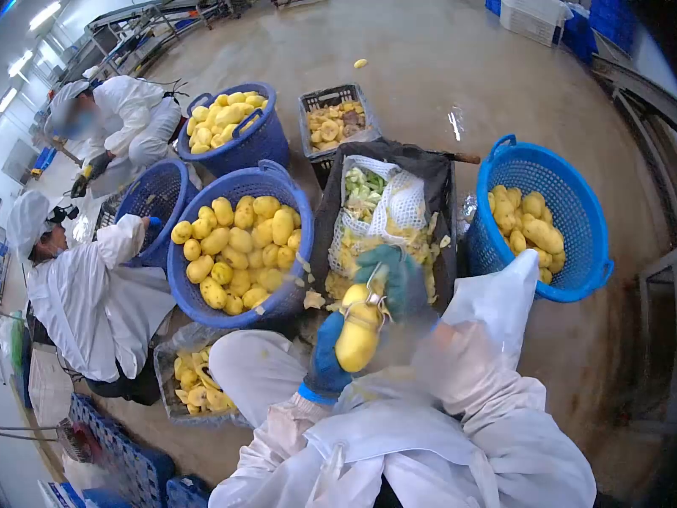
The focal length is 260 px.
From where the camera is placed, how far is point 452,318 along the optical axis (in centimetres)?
45.3

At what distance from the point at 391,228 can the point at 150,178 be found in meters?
0.988

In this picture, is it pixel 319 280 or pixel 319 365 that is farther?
pixel 319 280

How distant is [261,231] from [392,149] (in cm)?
44.8

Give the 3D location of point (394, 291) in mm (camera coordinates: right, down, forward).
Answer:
(75, 50, 341)

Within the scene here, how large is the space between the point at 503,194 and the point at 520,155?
144mm

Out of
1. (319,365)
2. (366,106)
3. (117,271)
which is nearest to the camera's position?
(319,365)

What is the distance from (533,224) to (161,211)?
4.840 ft

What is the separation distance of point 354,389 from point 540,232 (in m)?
0.649

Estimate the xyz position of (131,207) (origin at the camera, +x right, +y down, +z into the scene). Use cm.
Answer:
(-90.1, -21.2, 86.4)

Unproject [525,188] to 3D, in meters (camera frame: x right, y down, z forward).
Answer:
(0.661, -0.232, 0.721)

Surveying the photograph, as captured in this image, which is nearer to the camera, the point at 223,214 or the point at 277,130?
the point at 223,214

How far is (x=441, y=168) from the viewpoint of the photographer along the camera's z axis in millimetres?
636

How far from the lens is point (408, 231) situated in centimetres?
69.7

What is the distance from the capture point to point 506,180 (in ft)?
2.331

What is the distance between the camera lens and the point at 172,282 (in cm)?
62.5

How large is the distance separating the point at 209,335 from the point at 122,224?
0.437 m

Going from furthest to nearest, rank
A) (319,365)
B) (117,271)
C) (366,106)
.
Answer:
(366,106) > (117,271) > (319,365)

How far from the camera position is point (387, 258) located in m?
0.348

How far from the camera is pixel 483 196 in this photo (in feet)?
1.819

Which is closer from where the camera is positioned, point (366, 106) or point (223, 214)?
point (223, 214)

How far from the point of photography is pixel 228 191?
74.9cm

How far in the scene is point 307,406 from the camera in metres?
0.339
